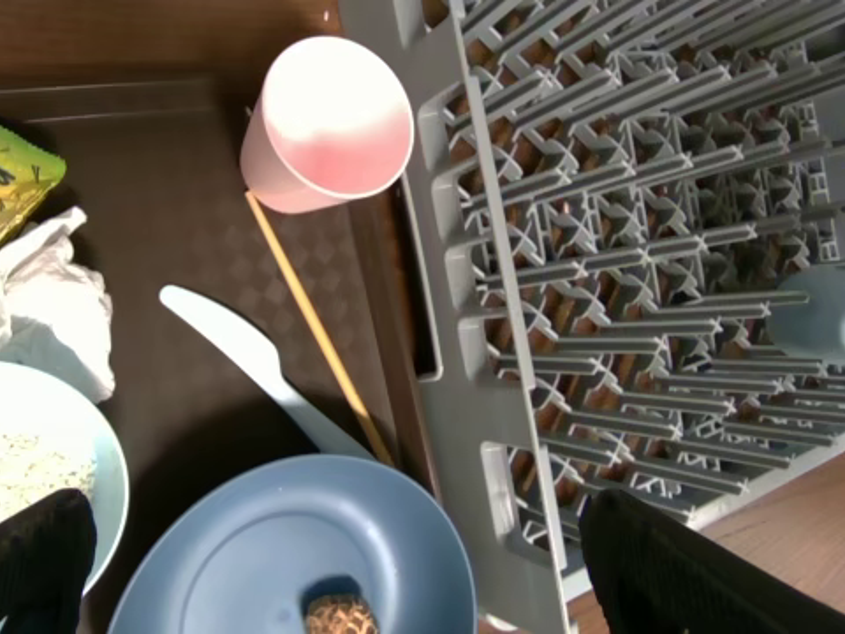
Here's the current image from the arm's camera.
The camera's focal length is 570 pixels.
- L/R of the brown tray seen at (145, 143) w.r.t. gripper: left
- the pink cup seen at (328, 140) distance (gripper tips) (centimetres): 24.9
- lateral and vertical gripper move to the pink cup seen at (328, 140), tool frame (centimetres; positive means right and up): [-0.7, 2.3]
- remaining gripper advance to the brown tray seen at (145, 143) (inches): 9.6
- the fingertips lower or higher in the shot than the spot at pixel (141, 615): higher
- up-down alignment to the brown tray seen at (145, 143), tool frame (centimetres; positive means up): 2.2
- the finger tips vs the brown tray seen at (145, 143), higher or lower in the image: lower
